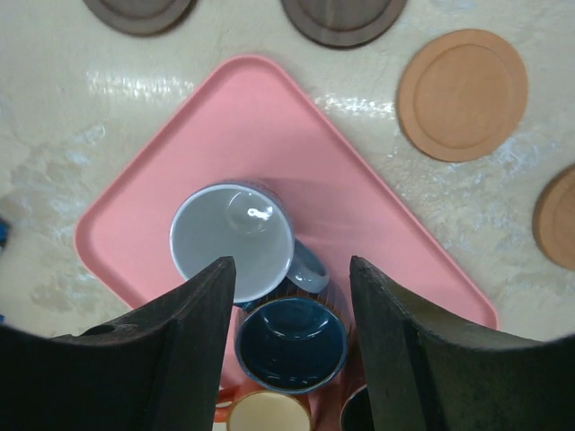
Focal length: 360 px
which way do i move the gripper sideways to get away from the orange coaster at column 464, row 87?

left

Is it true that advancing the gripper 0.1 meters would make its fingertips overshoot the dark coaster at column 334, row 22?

no

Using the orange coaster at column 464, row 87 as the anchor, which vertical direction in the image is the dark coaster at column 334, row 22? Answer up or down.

up

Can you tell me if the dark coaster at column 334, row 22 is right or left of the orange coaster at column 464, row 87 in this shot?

left

